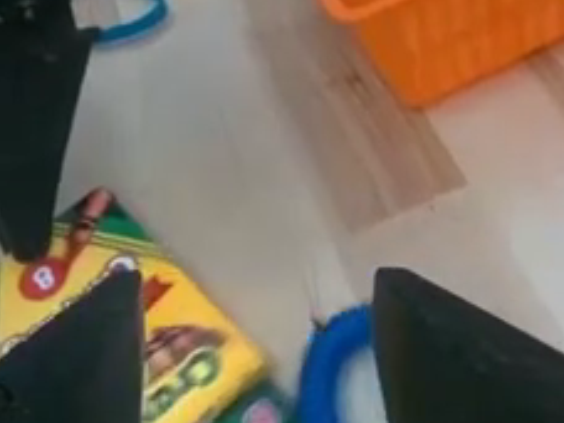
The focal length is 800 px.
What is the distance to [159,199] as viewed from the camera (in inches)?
10.92

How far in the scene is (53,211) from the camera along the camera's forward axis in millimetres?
267

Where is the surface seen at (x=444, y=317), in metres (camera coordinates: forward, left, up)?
(0.091, -0.017, -0.012)

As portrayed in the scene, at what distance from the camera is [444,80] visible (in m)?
0.25

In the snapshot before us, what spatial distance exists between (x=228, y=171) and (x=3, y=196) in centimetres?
7.6

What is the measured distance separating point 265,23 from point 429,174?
0.10 metres

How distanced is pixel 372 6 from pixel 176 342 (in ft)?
0.36

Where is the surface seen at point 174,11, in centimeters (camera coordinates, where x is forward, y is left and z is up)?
(33.9, 4.7, 8.6)

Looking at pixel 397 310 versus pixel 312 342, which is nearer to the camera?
pixel 397 310

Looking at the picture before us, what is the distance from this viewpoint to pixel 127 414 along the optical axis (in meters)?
0.09

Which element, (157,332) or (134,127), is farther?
(134,127)

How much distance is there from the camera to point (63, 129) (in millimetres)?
256

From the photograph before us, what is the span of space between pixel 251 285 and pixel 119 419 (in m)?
0.16

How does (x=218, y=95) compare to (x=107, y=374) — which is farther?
(x=218, y=95)

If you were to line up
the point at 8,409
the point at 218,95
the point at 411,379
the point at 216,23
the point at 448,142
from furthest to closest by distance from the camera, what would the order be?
the point at 216,23 > the point at 218,95 > the point at 448,142 > the point at 411,379 > the point at 8,409

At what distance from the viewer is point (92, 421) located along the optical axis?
0.07 m

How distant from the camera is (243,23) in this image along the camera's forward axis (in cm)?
31.8

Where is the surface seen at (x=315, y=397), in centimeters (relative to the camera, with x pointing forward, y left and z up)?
(21.6, -0.8, -4.9)

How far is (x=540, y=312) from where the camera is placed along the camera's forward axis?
21.3 centimetres

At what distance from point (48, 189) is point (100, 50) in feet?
0.33

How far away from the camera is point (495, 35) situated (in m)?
0.24

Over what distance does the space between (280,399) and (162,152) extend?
109 millimetres

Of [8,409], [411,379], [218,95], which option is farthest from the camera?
[218,95]
